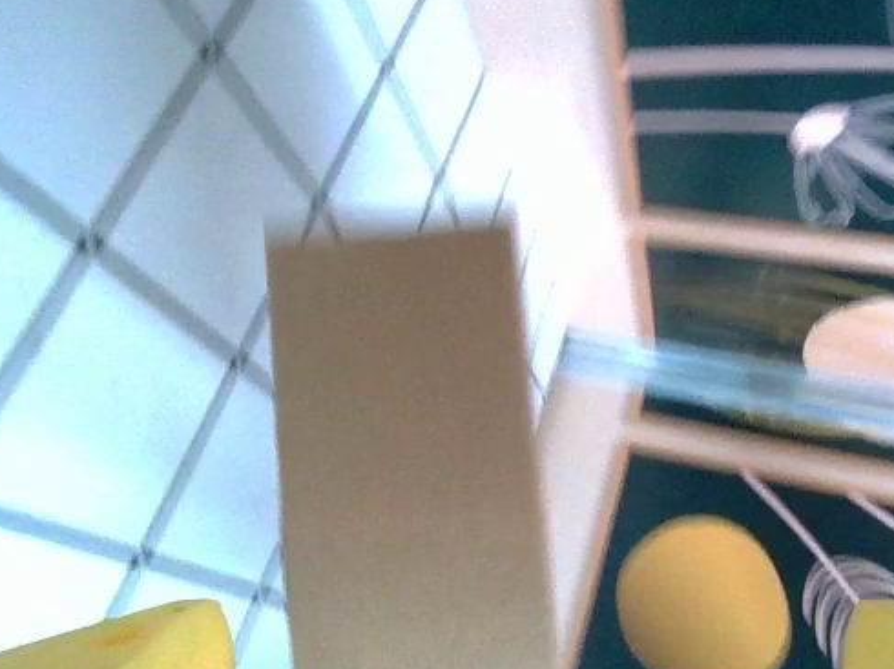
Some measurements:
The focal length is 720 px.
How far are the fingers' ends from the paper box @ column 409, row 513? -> around 5.7 centimeters
